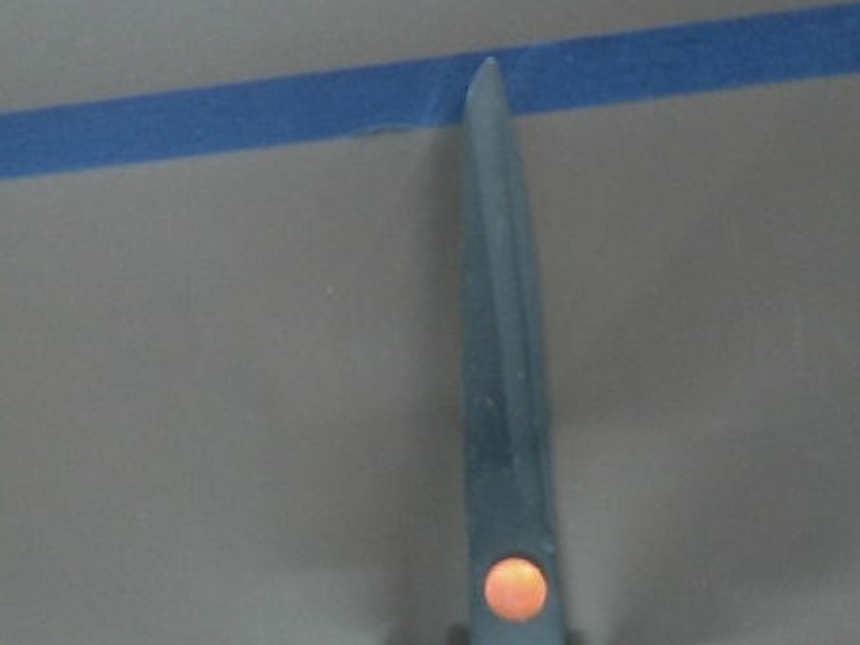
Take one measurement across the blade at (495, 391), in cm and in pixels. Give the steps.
Actual size: about 1.3 cm
Endpoints: (464, 393), (544, 390)
Size in pixels = sqrt((544 - 464)^2 + (393 - 390)^2) = 80 px
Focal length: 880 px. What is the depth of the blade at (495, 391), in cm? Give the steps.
Distance = focal length * actual size / size in pixels = 880 * 1.3 / 80 = 14.3 cm
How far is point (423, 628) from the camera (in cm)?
15.1
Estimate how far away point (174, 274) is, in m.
0.14
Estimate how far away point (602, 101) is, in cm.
13.4
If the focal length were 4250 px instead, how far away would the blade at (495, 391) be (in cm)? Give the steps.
Distance = focal length * actual size / size in pixels = 4250 * 1.3 / 80 = 69.1 cm
